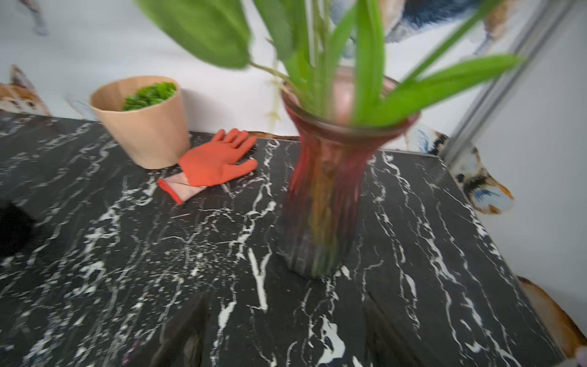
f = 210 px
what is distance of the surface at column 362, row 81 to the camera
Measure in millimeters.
The camera is 126 millimeters from the surface at column 362, row 81.

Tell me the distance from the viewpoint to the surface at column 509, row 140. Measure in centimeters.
I'd say 36.8 centimeters.

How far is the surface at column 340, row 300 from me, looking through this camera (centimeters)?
Looks like 26.0 centimeters.

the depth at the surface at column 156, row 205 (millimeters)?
The depth is 344 millimeters.

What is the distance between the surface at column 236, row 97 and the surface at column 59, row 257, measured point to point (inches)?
Roughly 15.2 inches in a straight line.

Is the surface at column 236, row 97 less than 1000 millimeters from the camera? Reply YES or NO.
YES

